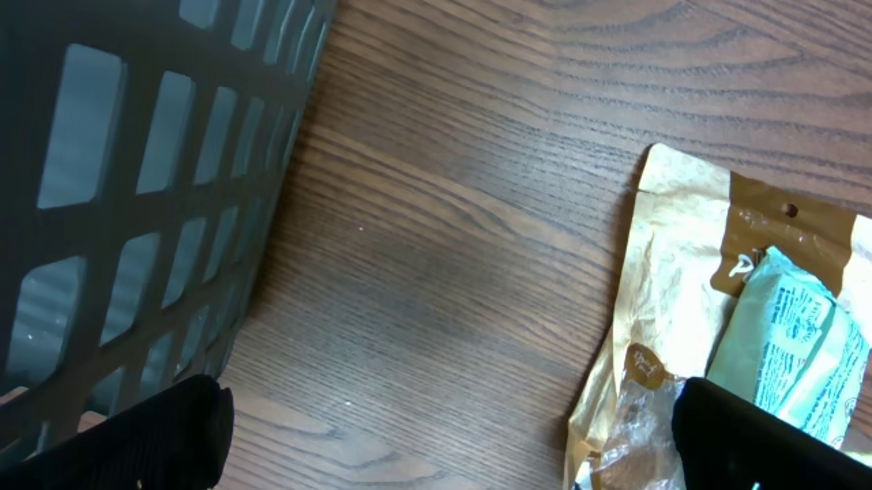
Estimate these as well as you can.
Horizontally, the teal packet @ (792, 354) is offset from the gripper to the right.
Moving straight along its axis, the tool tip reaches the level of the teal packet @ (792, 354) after 3.2 in.
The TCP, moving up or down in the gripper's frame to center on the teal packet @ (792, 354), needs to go 2.2 in down.
